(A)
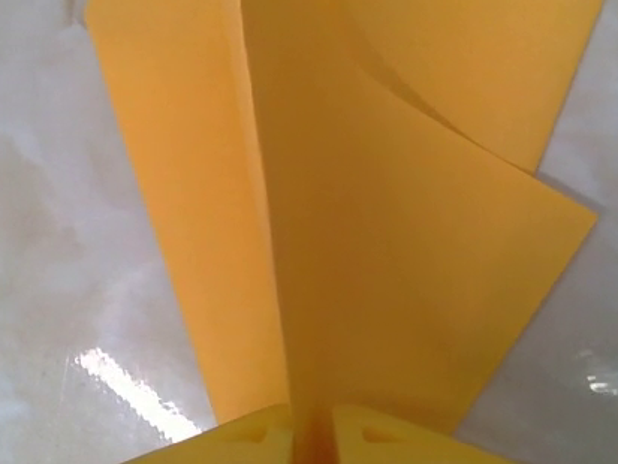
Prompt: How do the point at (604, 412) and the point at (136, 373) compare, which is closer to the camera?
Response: the point at (604, 412)

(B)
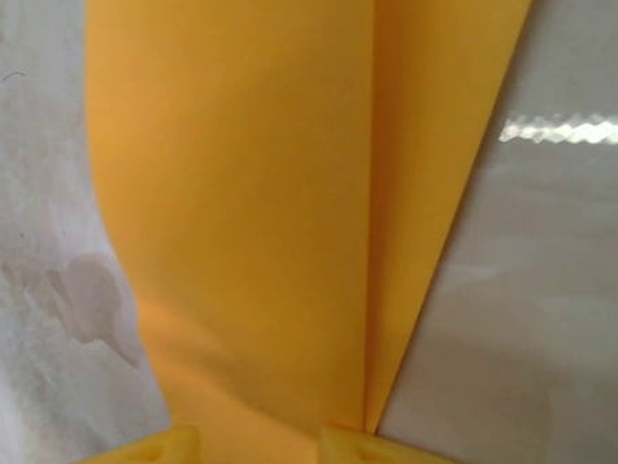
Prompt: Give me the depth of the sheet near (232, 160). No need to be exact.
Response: 0.09 m

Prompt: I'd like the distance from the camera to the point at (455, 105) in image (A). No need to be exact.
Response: 0.10 m

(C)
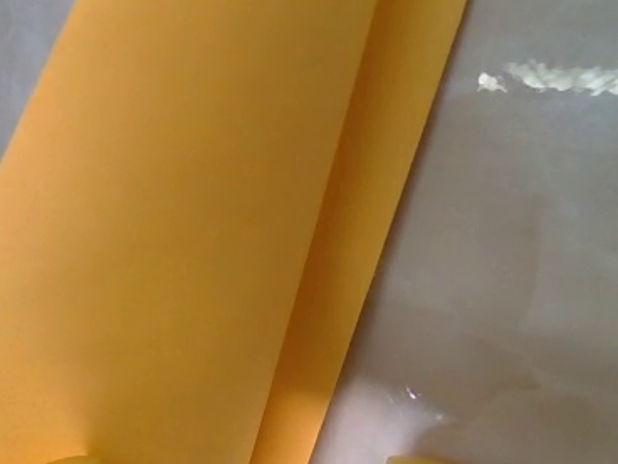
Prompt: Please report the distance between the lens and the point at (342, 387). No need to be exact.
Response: 0.10 m

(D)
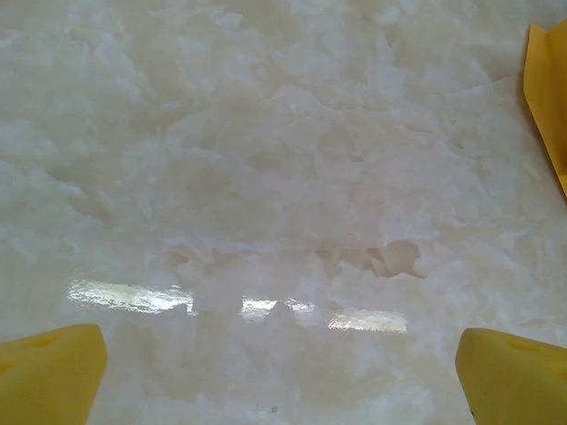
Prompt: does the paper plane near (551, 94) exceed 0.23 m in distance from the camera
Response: yep

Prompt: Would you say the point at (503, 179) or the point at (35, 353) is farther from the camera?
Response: the point at (503, 179)

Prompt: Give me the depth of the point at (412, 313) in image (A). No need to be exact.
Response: 0.10 m

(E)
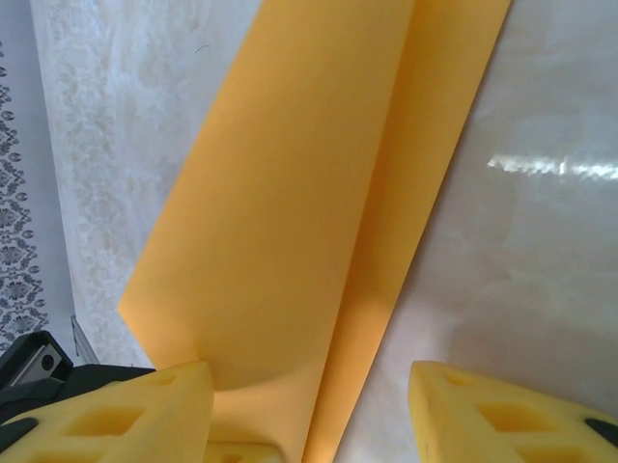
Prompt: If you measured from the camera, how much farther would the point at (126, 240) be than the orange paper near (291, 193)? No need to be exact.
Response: 0.21 m

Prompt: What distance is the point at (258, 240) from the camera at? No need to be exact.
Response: 0.09 m

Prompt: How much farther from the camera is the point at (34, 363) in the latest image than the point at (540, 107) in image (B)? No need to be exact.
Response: 0.08 m

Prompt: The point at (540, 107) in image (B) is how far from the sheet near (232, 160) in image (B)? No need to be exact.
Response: 0.05 m

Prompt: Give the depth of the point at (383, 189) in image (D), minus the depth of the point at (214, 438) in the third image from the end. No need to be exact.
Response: 0.16 m

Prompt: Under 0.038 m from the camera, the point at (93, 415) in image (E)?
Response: nope

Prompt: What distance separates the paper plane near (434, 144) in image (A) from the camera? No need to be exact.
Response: 0.10 m

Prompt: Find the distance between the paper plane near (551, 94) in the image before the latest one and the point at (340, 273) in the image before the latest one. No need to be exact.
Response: 0.25 m

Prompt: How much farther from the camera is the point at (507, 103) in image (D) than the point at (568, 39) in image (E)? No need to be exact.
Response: 0.23 m

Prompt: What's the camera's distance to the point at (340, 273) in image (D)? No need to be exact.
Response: 0.24 m

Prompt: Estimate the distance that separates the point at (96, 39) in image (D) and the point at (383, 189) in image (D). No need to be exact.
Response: 0.23 m

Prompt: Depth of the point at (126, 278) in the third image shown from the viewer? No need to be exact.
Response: 0.10 m

